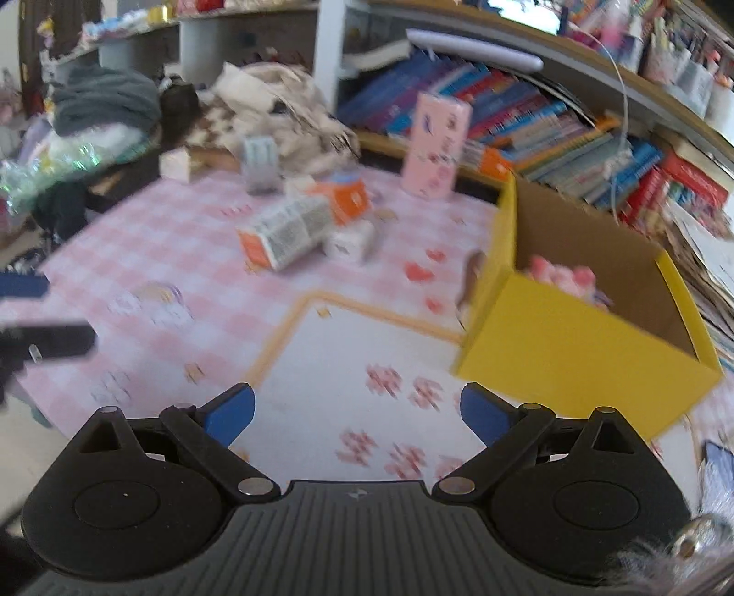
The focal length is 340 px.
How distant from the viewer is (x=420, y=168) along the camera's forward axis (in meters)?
0.489

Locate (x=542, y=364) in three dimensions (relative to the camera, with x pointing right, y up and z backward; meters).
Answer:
(0.152, -0.048, -0.246)

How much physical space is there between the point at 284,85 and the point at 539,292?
1.838ft

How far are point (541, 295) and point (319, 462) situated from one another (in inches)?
7.51

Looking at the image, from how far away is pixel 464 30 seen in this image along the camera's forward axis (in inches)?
19.57

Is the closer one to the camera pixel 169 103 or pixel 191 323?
pixel 191 323

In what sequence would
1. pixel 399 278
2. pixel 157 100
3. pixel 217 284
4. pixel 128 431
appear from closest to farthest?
pixel 128 431
pixel 217 284
pixel 399 278
pixel 157 100

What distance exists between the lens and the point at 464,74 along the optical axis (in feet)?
1.616

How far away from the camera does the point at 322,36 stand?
17.73 inches

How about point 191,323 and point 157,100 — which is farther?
point 157,100

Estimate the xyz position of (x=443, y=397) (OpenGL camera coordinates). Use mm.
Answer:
(74, -76, -269)

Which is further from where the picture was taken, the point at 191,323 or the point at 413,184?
the point at 413,184

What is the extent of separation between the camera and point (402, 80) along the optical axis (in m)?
0.541

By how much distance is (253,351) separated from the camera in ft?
0.923

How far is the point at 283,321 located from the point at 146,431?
23.5 cm

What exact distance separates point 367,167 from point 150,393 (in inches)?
21.03

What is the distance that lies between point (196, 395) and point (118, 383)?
0.077 metres

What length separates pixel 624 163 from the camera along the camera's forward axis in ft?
1.527

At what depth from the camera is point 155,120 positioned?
1.581 feet

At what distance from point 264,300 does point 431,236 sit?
0.239 m

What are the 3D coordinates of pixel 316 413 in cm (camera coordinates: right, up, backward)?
(-2.8, -8.1, -24.7)

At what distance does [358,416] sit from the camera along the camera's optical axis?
24.9 cm

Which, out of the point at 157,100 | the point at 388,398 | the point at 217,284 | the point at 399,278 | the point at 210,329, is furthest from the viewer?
the point at 157,100
